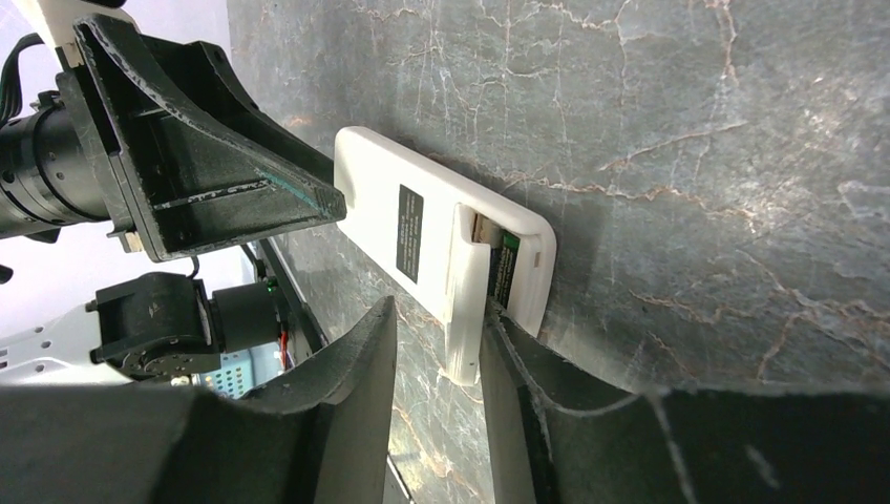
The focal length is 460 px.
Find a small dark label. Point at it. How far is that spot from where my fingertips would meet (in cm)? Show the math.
Where the fingertips would meet: pixel (437, 304), depth ≈ 15.0 cm
Small dark label: pixel (409, 198), depth ≈ 17.1 cm
Ahead = object depth - fingertip depth = 17.1 - 15.0 = 2.1 cm
Right of the fingertips ≈ -1.1 cm
Down from the fingertips ≈ -3.7 cm
Distance = √(ahead² + right² + down²) = √(2.1² + (-1.1)² + (-3.7)²) = 4.4 cm
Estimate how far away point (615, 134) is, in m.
0.114
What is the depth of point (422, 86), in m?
0.186
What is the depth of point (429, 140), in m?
0.189
